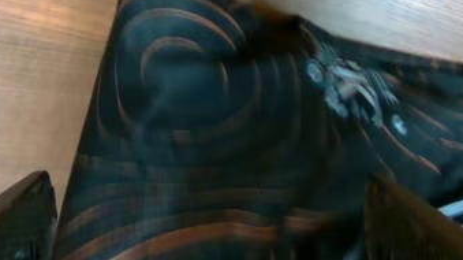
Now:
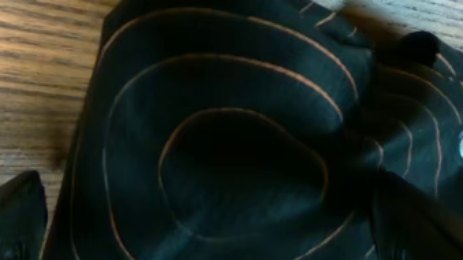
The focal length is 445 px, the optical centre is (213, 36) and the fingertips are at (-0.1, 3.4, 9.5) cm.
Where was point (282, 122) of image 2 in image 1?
[204, 47]
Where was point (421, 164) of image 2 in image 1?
[282, 76]
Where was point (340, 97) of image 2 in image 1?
[235, 38]
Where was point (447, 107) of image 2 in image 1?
[299, 48]
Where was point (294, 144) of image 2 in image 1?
[209, 59]
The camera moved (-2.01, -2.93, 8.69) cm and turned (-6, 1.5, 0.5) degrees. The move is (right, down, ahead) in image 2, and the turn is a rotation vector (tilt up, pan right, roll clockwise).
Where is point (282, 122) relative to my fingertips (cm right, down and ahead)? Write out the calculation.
Match in image 1: (204, 47)
Lens distortion: small
With the camera's turn undone = (204, 47) rotated by (6, -1.5, -0.5) degrees = (192, 0)
Parallax in y = 0 − 122 = -122 px
Pixels from centre = 0 − 36 = -36 px
Depth = (focal length × move down − pixels from centre × move ahead) ÷ parallax = (445 × (-2.93) − (-36) × 8.69) ÷ (-122) = (-1303.85 − (-312.84)) ÷ (-122) = -991.01 ÷ (-122) = 8.1 cm
Right of the camera = (x − centre x) × depth ÷ focal length = (282 − 213) × 8.1 ÷ 445 = 1.3 cm
Down from the camera = (y − centre y) × depth ÷ focal length = (122 − 36) × 8.1 ÷ 445 = 1.6 cm
From the fingertips = (right, down, depth) − fingertips = (1.3, 1.6, 8.1) − (-0.1, 3.4, 9.5) = (1.4, -1.8, -1.4) cm
Between the fingers? no
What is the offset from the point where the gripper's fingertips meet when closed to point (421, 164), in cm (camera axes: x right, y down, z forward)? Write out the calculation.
Match in image 1: (282, 76)
Lens distortion: small
With the camera's turn undone = (282, 76) rotated by (6, -1.5, -0.5) degrees = (270, 29)
Parallax in x = 270 − 421 = -151 px
Pixels from centre = 270 − 213 = 57 px
Depth = (focal length × move right − pixels from centre × move ahead) ÷ parallax = (445 × (-2.01) − 57 × 8.69) ÷ (-151) = (-894.45 − 495.33) ÷ (-151) = -1389.78 ÷ (-151) = 9.2 cm
Right of the camera = (x − centre x) × depth ÷ focal length = (421 − 213) × 9.2 ÷ 445 = 4.3 cm
Down from the camera = (y − centre y) × depth ÷ focal length = (164 − 36) × 9.2 ÷ 445 = 2.6 cm
From the fingertips = (right, down, depth) − fingertips = (4.3, 2.6, 9.2) − (-0.1, 3.4, 9.5) = (4.4, -0.8, -0.3) cm
Between the fingers? maybe
